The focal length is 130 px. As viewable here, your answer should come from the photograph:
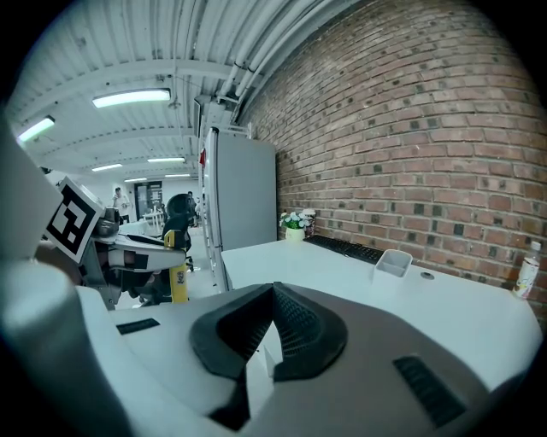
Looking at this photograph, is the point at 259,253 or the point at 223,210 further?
the point at 223,210

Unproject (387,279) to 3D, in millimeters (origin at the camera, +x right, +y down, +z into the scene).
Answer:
(303, 159, 261)

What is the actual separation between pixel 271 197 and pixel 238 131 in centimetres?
104.1

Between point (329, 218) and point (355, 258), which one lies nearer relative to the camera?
point (355, 258)

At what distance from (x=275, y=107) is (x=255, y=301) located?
4.998 ft

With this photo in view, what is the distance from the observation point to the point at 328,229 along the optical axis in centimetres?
75.0

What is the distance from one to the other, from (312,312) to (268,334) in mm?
230

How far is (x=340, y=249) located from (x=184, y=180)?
471.9cm

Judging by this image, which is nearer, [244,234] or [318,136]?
[318,136]

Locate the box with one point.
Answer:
(393, 262)

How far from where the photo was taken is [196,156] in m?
3.715

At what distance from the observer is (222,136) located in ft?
2.564

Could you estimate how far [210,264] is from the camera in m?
1.352

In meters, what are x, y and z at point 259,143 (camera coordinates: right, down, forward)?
(-0.118, -0.613, 0.945)

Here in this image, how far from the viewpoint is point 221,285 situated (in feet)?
3.223

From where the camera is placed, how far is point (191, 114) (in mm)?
1938

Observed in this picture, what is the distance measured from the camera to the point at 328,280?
37.3 centimetres

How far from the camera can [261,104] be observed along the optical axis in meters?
1.275
